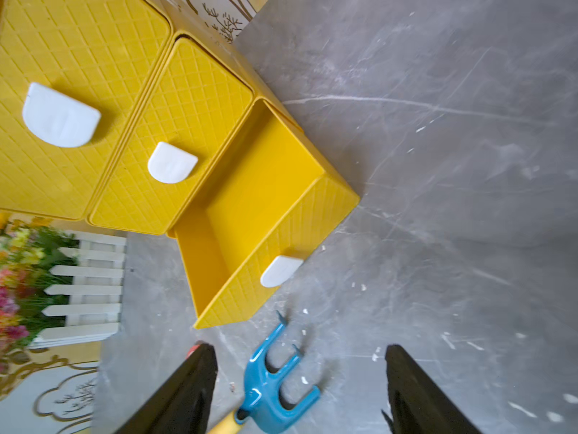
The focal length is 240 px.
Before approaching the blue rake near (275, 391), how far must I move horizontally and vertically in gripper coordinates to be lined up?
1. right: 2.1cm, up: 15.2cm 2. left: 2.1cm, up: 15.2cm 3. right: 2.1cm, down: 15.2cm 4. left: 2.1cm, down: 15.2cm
4
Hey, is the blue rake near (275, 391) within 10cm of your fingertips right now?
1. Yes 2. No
2
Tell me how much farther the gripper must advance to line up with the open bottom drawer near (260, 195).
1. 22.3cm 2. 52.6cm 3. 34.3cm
1
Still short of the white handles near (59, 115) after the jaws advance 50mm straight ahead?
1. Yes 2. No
1
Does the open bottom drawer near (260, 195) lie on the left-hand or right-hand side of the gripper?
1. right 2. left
2
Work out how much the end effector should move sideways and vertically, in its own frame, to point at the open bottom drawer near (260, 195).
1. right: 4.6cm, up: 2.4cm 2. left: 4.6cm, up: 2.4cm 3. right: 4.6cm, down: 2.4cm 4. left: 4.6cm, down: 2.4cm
4
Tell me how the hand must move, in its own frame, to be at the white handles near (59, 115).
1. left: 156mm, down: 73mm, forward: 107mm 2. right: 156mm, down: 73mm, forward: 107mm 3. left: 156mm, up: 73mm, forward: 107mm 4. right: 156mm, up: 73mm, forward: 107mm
3
